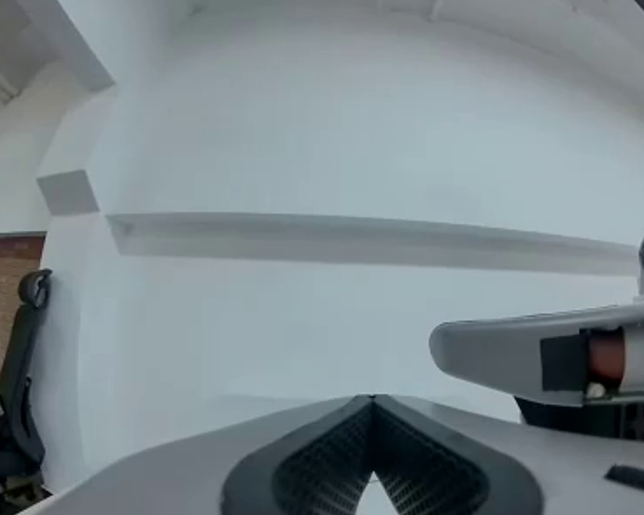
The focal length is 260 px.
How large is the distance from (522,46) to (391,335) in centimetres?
234.3

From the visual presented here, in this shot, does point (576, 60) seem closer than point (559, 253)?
No

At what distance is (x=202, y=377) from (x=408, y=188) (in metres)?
1.22

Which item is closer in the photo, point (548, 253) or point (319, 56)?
point (548, 253)

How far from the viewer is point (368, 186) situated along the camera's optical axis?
42.59 inches

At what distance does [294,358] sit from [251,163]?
33.54 inches

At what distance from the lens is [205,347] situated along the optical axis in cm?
110.6

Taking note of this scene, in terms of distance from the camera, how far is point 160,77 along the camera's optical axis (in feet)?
4.32

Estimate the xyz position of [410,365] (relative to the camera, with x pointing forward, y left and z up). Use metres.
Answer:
(1.043, -0.372, -0.470)

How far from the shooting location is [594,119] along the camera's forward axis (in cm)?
119.1

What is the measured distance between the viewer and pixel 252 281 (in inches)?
46.01

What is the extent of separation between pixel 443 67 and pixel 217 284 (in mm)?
1703

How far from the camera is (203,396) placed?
1.05 metres

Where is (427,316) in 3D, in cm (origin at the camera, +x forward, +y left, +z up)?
(109.1, -46.6, -26.3)

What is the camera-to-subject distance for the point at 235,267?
1.19 metres

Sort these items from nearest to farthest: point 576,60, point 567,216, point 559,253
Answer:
point 567,216, point 559,253, point 576,60

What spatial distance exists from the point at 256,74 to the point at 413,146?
91.9cm

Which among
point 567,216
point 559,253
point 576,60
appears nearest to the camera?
point 567,216

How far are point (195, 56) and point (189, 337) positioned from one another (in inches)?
61.56

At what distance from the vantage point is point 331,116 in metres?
1.18

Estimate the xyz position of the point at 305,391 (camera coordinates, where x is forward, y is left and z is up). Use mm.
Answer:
(1043, 83, -560)

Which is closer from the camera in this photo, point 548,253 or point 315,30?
point 548,253

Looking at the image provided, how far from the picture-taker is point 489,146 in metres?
1.12
